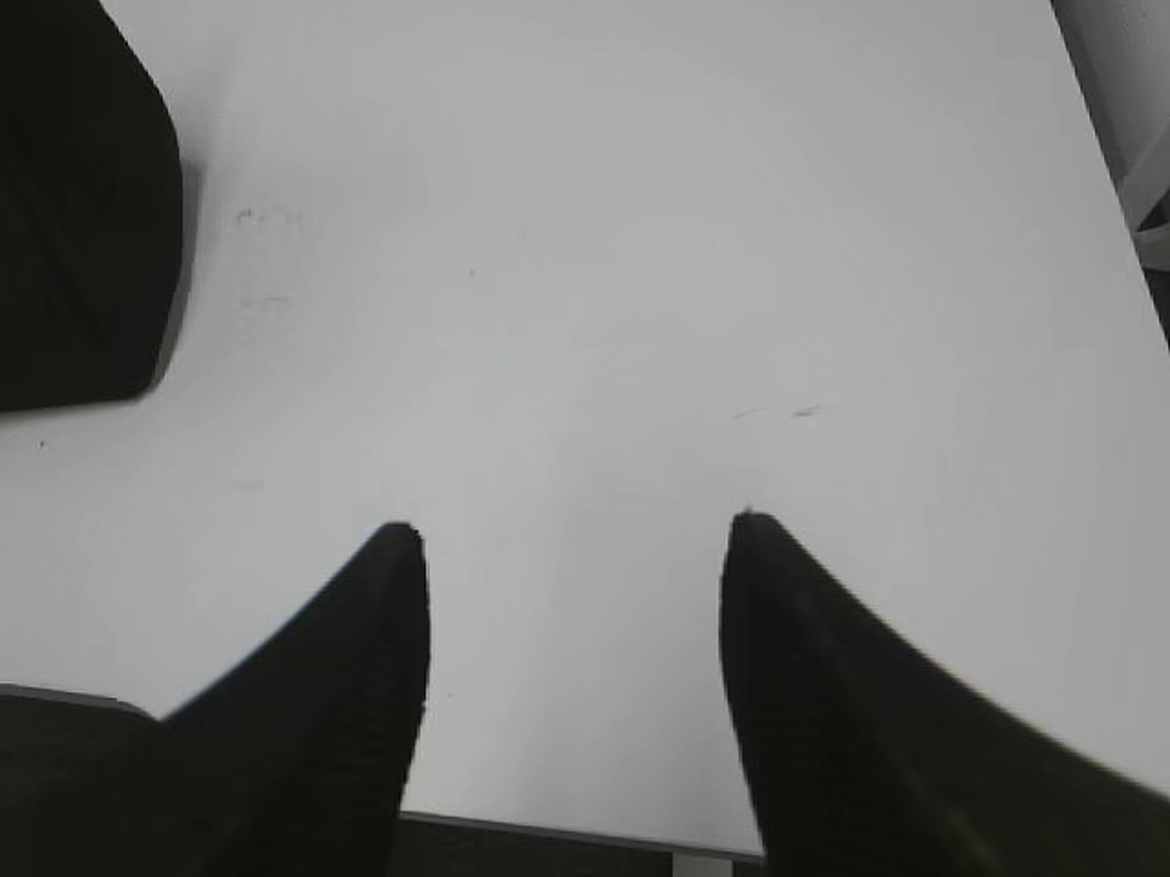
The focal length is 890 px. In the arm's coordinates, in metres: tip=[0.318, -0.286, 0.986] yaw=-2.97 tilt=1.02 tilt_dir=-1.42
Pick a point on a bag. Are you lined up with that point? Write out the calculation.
Bag: pixel (74, 203)
Where the gripper would land if lowered straight down: (547, 848)
Offset right in the image ≈ -0.168 m
Offset up in the image ≈ 0.192 m
Image right, in the arm's axes = (cos(yaw), sin(yaw)) = (cos(-2.97), sin(-2.97)) = (-0.985, -0.171)
Image up, in the arm's axes = (-sin(yaw), cos(yaw)) = (0.171, -0.985)
Move = offset right × image right + offset up × image up = -0.168 × (-0.985, -0.171) + 0.192 × (0.171, -0.985) = (0.198, -0.160) m
Goal = tip + move = (0.318, -0.286) + (0.198, -0.160) = (0.516, -0.446) m
Distance to move = √(0.198² + (-0.160)²) = 0.255 m
Lined up (within 0.02 m)? 0.255 ≥ 0.02, so no
